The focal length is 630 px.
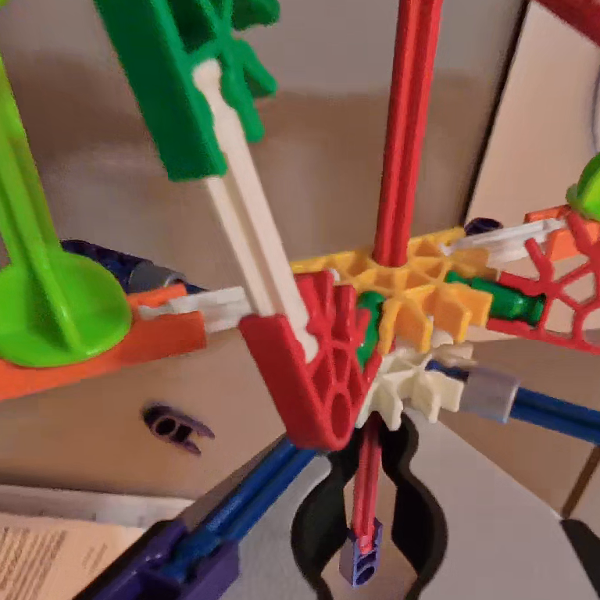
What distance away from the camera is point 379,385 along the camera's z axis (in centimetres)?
11.4

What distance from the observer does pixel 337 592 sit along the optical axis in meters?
0.303

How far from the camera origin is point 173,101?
0.064m

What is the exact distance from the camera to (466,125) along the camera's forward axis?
228 mm

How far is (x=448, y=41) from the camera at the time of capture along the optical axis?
0.695ft

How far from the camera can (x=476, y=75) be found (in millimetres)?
222

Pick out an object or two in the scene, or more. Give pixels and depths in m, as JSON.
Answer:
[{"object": "thin red rod", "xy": [366, 497], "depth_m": 0.128}]
